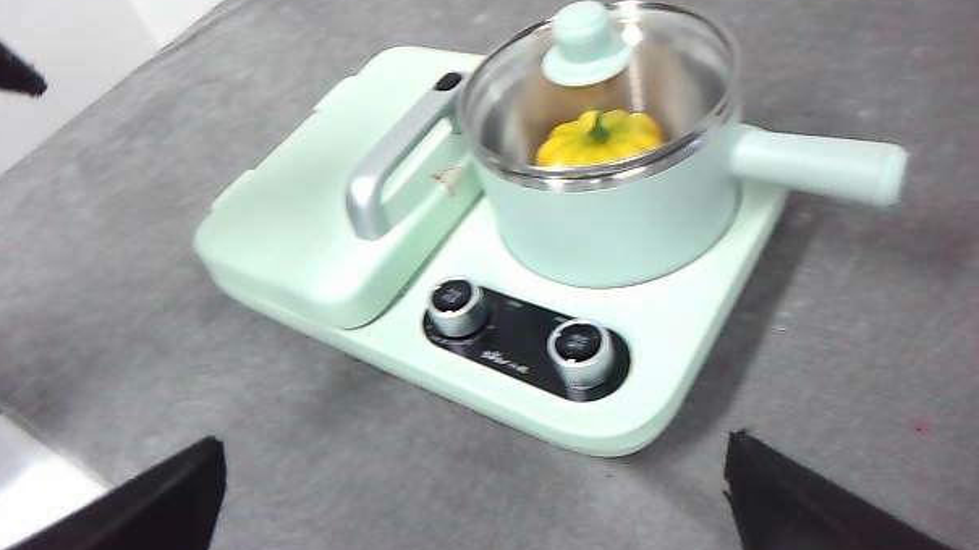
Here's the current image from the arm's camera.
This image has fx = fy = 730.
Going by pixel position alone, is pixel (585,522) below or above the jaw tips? Below.
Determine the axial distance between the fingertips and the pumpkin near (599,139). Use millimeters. 343 millimeters.
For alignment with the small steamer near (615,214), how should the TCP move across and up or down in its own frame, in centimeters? 7.5 centimeters to the right, 3.4 centimeters down.
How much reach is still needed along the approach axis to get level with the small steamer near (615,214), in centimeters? 27.3 centimeters.
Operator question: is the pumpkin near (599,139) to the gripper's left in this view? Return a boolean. False
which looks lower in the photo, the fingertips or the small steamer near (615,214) The fingertips.
